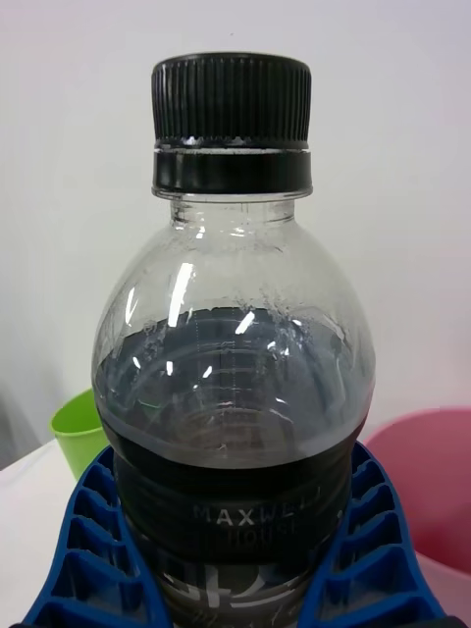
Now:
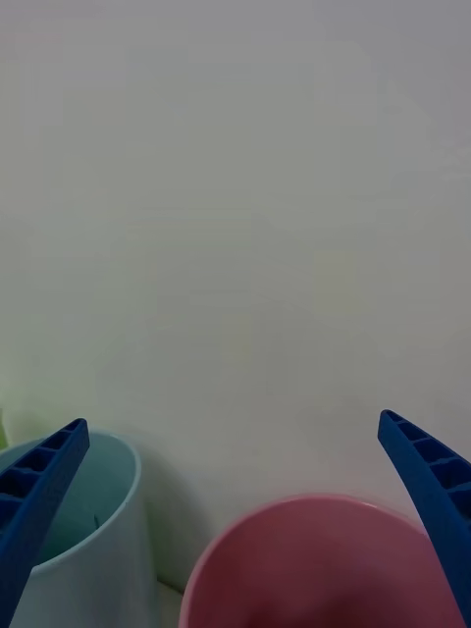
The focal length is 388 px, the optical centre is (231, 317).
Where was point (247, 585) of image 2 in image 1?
[395, 479]
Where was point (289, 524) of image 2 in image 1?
[426, 429]
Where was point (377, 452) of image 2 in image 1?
out of view
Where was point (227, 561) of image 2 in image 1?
[377, 455]
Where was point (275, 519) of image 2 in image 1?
[413, 424]
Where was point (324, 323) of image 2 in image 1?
[437, 255]
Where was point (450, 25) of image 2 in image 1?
out of view
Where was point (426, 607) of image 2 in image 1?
out of view
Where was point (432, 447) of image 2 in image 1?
on the gripper
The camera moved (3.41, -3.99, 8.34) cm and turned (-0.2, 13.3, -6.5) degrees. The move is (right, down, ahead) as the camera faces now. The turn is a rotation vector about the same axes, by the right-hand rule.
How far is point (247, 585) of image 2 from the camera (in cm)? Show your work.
Match in image 1: (395, 479)
Lens distortion: too large to triangulate
Depth ≈ 27.1 cm
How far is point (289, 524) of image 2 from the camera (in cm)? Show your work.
Match in image 1: (426, 429)
Lens distortion: small
Without the rotation = (426, 429) rotated by (0.2, -13.3, 6.5) degrees = (311, 434)
Parallax in y = 434 − 524 = -90 px
Pixels from centre = 434 − 317 = 117 px
Depth = (focal length × move down − pixels from centre × move ahead) / parallax = (388 × (-3.99) − 117 × 8.34) / (-90) = (-1548.12 − 975.78) / (-90) = -2523.9 / (-90) = 28.0 cm
